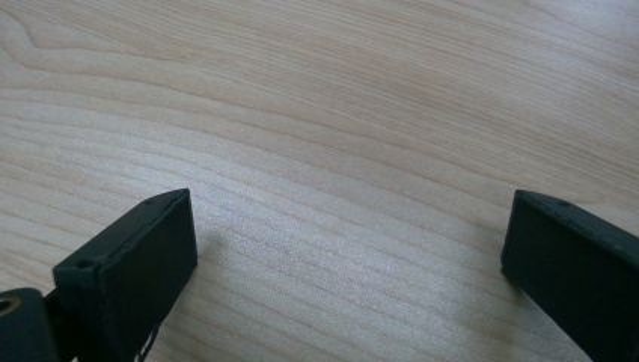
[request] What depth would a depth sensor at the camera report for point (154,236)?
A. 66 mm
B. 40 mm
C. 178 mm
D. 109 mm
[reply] A
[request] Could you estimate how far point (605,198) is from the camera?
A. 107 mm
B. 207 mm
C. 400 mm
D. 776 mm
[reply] A
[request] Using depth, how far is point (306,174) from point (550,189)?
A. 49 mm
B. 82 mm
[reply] B
